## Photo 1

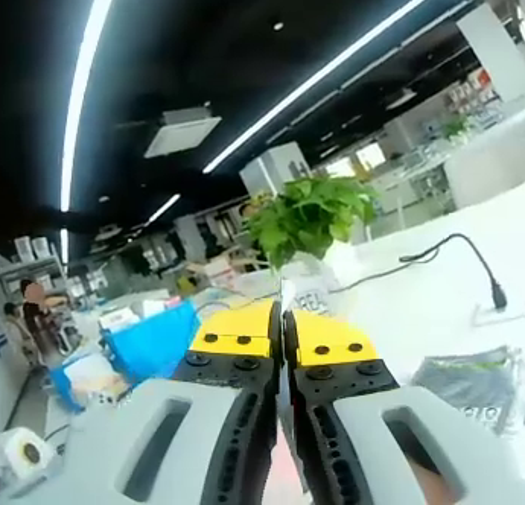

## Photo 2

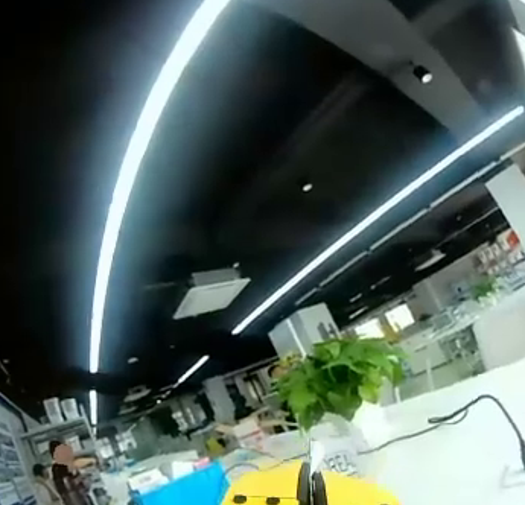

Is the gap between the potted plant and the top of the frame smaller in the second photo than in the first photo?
no
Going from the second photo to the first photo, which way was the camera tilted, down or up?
down
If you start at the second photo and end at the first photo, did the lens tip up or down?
down
